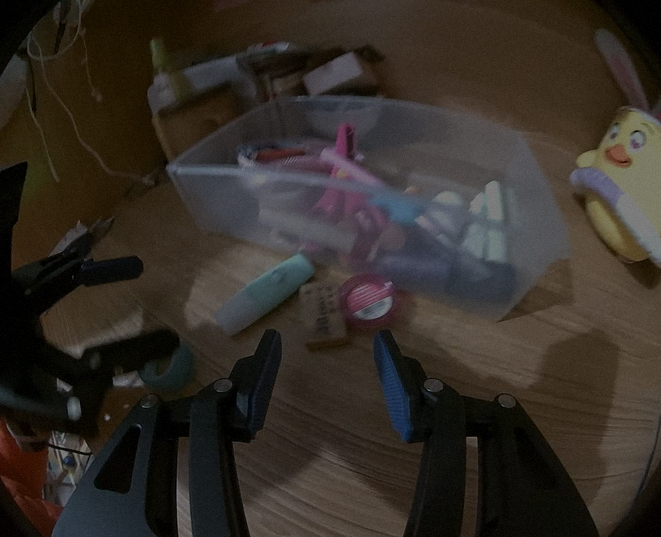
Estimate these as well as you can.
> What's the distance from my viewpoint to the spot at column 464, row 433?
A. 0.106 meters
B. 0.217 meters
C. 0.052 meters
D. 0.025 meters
C
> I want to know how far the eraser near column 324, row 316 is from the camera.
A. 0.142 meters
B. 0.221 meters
A
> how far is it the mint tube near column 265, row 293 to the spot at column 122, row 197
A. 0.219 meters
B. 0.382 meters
B
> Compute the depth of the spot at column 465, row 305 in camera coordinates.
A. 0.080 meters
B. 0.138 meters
B
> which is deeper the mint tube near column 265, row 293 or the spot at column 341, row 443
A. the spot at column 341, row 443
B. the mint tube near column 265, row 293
B
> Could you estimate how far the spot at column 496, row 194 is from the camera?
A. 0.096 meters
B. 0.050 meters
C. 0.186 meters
C
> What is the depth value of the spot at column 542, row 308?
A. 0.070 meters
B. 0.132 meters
B
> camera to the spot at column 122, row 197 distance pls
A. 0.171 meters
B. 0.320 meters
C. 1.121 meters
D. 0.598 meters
B
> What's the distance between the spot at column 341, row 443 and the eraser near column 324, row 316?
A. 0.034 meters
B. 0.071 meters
B
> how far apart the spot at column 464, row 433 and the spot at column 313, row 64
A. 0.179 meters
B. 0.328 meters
B
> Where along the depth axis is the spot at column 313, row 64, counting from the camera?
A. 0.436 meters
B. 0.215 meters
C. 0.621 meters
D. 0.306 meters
B
